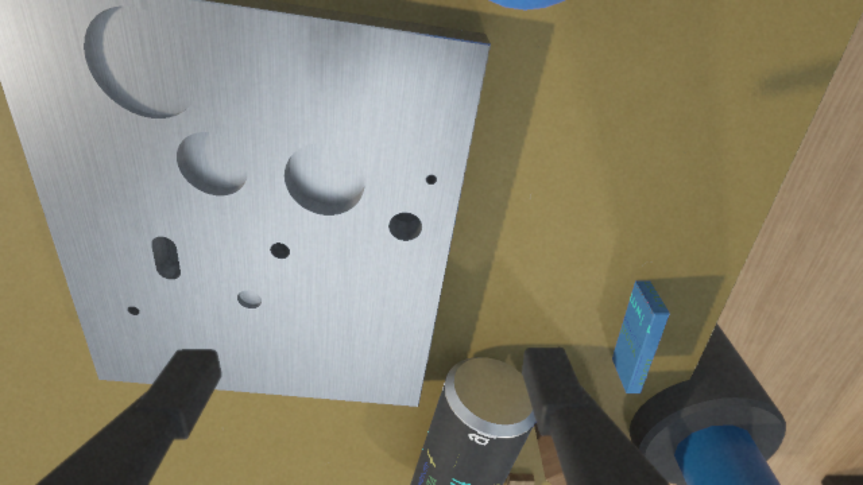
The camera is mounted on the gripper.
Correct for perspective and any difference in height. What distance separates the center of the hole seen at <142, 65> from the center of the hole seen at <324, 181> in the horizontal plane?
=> approximately 7.7 cm
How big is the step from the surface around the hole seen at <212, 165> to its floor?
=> approximately 0.7 cm
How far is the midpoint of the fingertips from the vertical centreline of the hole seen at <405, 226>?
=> approximately 3.3 cm
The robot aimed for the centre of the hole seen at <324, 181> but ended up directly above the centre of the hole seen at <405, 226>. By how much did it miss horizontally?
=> approximately 4.0 cm
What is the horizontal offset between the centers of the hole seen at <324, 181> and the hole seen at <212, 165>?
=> approximately 4.5 cm
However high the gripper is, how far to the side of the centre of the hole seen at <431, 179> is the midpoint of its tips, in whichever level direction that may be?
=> approximately 1.7 cm
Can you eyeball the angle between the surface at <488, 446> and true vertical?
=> approximately 85 deg
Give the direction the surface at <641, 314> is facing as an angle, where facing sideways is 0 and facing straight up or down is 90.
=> approximately 0 deg
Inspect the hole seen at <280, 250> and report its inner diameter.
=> approximately 0.9 cm
